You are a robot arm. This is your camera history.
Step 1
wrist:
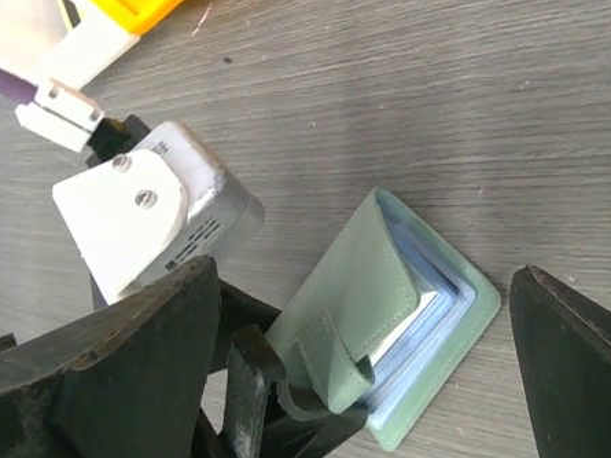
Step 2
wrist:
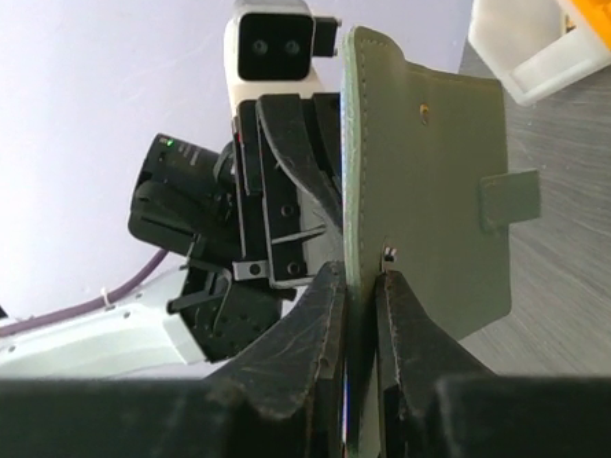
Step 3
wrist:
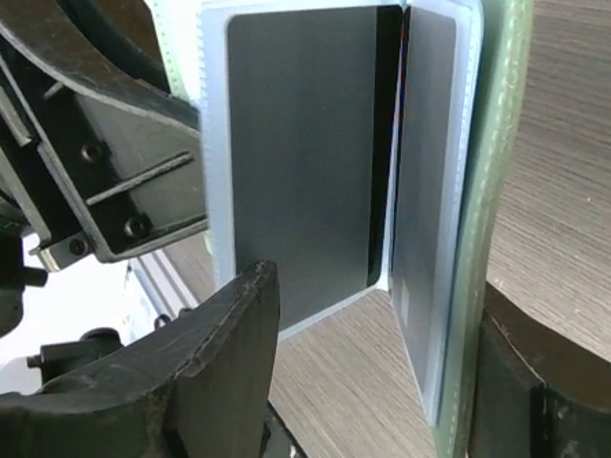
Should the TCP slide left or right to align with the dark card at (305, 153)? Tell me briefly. I'd say left.
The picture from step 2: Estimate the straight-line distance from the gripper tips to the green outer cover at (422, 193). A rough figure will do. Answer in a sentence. The fingertips are 3 centimetres from the green outer cover at (422, 193).
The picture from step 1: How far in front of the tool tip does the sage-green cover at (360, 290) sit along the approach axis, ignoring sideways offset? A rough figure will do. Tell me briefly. 5 centimetres forward.
